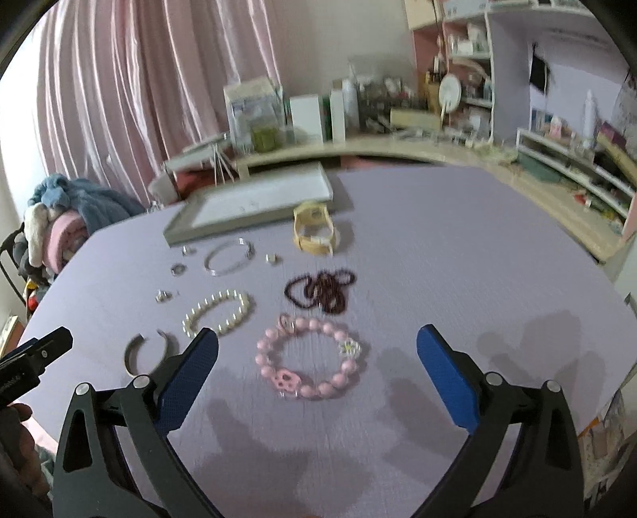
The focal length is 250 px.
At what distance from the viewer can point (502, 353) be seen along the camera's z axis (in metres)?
0.16

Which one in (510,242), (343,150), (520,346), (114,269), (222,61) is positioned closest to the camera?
(520,346)

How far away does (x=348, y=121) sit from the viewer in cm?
95.6

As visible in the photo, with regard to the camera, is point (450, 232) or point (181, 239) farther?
point (181, 239)

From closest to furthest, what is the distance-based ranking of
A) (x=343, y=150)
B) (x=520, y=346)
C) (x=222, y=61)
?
1. (x=520, y=346)
2. (x=343, y=150)
3. (x=222, y=61)

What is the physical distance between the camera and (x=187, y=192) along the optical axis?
2.607 ft

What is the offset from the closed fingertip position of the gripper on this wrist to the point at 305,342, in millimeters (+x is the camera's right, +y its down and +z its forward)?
(-12, 36, 76)

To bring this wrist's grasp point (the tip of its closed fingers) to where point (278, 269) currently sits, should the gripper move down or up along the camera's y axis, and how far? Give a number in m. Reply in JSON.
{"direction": "up", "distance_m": 0.024}

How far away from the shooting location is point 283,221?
375 millimetres

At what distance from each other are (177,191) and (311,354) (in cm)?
83.0

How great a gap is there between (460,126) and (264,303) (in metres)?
1.04

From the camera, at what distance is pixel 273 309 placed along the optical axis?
0.788 feet

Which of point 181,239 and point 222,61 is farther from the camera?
point 222,61

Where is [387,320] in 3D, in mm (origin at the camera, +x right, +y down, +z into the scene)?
(63, 55, 212)

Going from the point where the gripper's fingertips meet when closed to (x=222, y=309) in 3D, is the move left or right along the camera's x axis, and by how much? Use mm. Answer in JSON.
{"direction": "left", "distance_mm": 104}

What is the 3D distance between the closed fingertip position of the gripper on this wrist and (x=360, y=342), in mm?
84

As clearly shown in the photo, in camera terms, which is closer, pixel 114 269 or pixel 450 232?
pixel 450 232

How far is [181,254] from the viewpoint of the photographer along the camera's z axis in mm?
345

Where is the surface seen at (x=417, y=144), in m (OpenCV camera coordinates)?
(0.351, -0.406, 0.749)

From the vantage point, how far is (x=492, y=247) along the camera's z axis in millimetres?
268

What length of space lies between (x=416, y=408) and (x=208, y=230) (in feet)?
1.19

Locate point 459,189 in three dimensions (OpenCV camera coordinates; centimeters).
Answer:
(27.6, -13.6, 40.8)

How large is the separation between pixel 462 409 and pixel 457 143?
946 mm

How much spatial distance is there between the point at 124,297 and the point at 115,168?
3.955 feet

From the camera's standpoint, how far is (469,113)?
75.8cm

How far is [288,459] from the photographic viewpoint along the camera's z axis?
0.416ft

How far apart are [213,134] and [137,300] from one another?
986 millimetres
